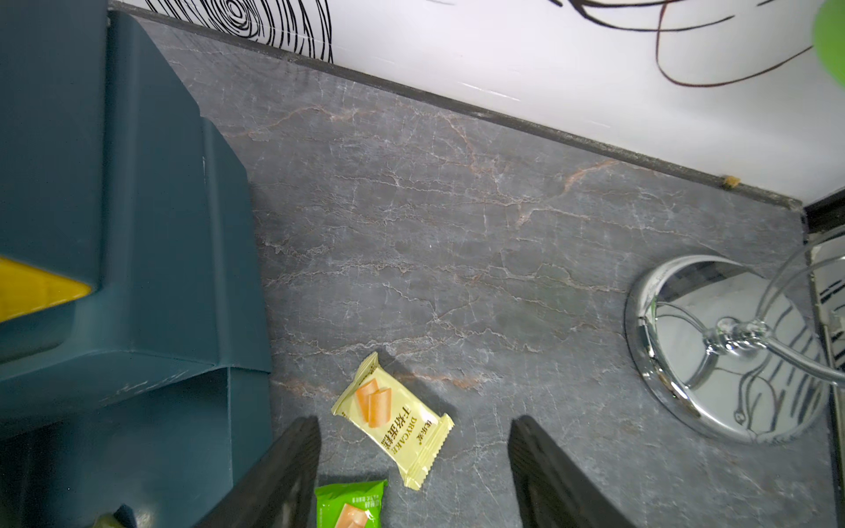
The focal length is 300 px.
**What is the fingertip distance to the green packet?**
16.4 cm

